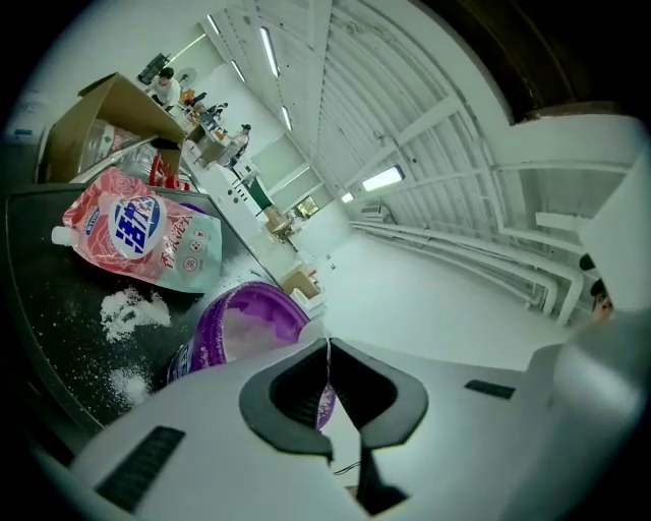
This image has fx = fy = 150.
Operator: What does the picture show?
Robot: A fisheye view from a gripper shows its black fingers near a purple tub, with a pink pouch and spilled white powder on a dark surface in a large indoor workspace.
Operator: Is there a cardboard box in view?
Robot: Yes, there is an open cardboard box at the upper left.
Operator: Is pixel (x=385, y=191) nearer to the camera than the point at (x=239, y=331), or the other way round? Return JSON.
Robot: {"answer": "point at (x=239, y=331)"}
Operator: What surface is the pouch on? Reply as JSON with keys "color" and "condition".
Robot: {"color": "black", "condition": "scattered with white powder"}
